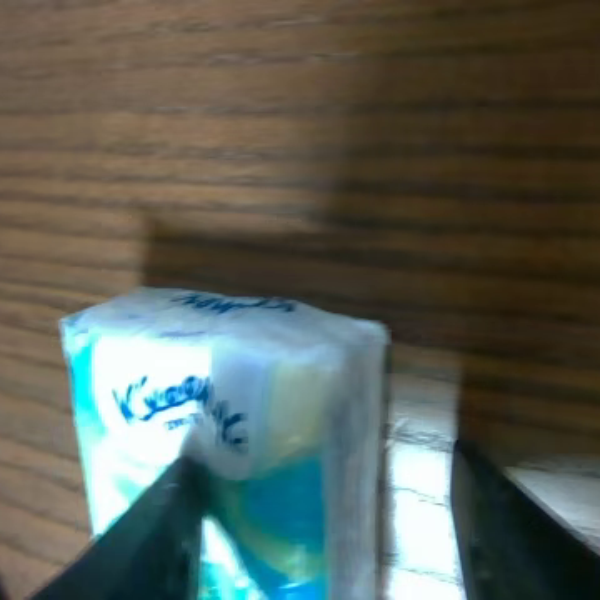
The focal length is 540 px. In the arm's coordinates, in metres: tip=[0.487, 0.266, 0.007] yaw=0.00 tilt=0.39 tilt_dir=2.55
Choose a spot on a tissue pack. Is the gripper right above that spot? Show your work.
Tissue pack: at (235, 382)
Going straight down, the gripper lands at: (309, 496)
Gap right in the image ≈ -0.008 m
Gap up in the image ≈ 0.024 m
Image right, in the arm's axes = (cos(yaw), sin(yaw)) = (cos(0.00), sin(0.00)) = (1.000, 0.000)
Image up, in the arm's axes = (-sin(yaw), cos(yaw)) = (0.000, 1.000)
Move = gap right × image right + gap up × image up = -0.008 × (1.000, 0.000) + 0.024 × (0.000, 1.000) = (-0.008, 0.024) m
Target = tip + move = (0.487, 0.266) + (-0.008, 0.024) = (0.479, 0.290) m
Distance to move = √((-0.008)² + 0.024²) = 0.025 m
Lined up (within 0.02 m)? 0.025 ≥ 0.02, so no
